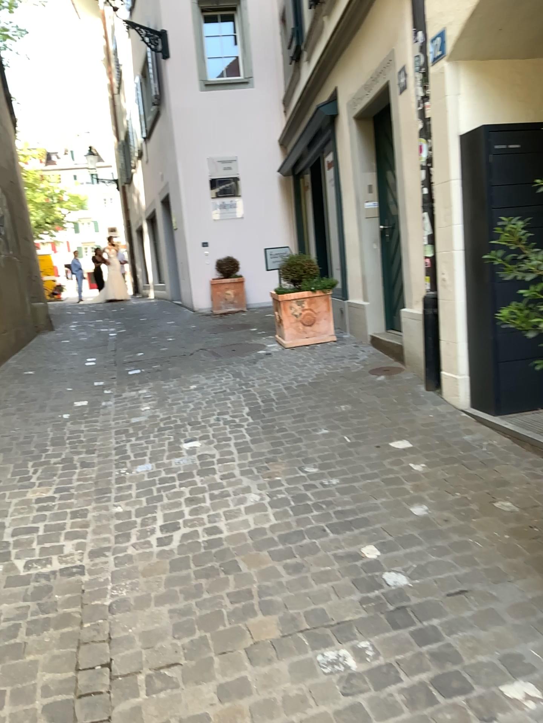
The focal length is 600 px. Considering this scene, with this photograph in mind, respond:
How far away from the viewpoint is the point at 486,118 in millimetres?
3641

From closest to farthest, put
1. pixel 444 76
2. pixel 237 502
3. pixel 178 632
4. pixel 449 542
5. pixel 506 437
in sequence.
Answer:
pixel 178 632 < pixel 449 542 < pixel 237 502 < pixel 506 437 < pixel 444 76

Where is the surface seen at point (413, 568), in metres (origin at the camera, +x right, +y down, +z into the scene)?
(0.53, 0.79, 2.28)

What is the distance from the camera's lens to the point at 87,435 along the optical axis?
13.5ft

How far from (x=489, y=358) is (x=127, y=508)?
2.33m

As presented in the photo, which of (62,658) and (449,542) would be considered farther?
(449,542)

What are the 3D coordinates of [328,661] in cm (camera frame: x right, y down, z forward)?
(17, 93, 185)

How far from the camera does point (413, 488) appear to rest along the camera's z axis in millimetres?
2914

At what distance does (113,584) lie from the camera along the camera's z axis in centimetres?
235

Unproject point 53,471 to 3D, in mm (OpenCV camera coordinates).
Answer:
(-1265, 650, 3494)

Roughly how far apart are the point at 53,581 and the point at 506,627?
1682 millimetres

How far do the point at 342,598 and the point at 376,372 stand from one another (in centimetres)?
285

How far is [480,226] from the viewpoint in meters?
3.61

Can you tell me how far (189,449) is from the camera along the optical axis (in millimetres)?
3717

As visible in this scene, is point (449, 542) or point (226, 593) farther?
point (449, 542)

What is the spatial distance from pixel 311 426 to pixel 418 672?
85.7 inches

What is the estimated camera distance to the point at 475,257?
3703 millimetres

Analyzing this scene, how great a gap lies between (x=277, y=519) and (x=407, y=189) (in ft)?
8.53

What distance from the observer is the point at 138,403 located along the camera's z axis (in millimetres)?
4777

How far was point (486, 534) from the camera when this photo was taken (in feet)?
8.07

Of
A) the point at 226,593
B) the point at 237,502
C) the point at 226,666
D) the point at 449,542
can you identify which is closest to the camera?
the point at 226,666

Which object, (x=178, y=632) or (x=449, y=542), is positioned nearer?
(x=178, y=632)

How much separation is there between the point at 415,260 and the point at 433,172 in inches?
25.4
